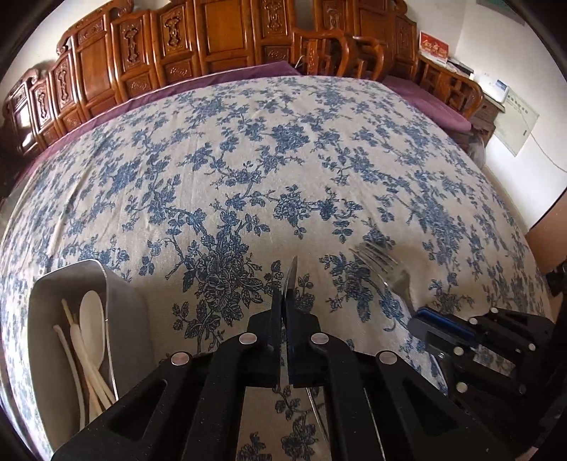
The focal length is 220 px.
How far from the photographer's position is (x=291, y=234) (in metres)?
0.185

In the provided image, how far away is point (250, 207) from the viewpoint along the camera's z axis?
19.7 centimetres

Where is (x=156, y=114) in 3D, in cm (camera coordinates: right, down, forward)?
(-24.8, -24.7, 32.0)

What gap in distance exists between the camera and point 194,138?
0.263m

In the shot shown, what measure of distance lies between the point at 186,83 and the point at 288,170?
0.887 metres

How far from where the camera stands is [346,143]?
10.18 inches

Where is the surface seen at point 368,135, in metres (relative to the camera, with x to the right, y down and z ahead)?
(0.125, -0.154, 0.275)

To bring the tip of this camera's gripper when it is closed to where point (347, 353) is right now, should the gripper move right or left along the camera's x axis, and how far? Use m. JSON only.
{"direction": "right", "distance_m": 0.024}

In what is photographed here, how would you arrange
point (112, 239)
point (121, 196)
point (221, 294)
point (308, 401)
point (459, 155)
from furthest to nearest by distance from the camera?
point (459, 155), point (121, 196), point (112, 239), point (221, 294), point (308, 401)

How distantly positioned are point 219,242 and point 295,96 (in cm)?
32.1

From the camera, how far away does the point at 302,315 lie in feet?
0.319

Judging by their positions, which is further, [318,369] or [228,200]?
[228,200]

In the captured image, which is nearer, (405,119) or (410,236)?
(410,236)

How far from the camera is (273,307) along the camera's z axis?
10.3 centimetres

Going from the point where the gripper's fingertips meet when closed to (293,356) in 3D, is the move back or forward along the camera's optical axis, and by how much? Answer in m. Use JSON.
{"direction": "back", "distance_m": 0.058}

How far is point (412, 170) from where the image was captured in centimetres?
23.9

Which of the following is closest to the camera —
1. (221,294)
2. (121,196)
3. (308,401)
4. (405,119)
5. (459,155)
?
(308,401)

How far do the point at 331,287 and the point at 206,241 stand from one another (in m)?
0.110

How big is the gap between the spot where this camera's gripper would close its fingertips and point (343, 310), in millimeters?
52

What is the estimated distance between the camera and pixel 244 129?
10.63 inches

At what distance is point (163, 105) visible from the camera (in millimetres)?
343

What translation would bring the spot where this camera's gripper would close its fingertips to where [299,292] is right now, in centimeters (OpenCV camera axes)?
(1.3, 0.3, 2.8)

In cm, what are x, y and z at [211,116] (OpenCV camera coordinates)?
(-11.5, -20.0, 29.5)

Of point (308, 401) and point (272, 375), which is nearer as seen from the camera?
point (272, 375)

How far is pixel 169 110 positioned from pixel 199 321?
1.289 feet

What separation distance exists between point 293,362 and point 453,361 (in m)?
0.114

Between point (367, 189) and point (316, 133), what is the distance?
112 millimetres
